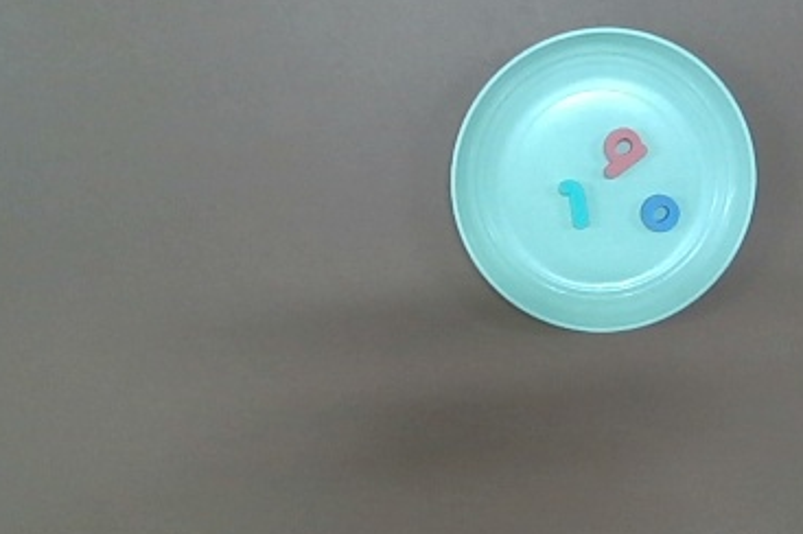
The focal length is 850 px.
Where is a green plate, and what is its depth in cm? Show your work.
Location: (598, 233)
Edge pixels: (495, 287), (710, 72)
Apparent size = sqrt((710 - 495)^2 + (287 - 72)^2) = 304 px
Actual size ≈ 19.6 cm
Distance from the camera = focal length * actual size / apparent size = 850 * 19.6 / 304 = 54.8 cm
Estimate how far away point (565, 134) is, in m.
0.562
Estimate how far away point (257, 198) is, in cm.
57.2
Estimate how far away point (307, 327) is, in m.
0.586
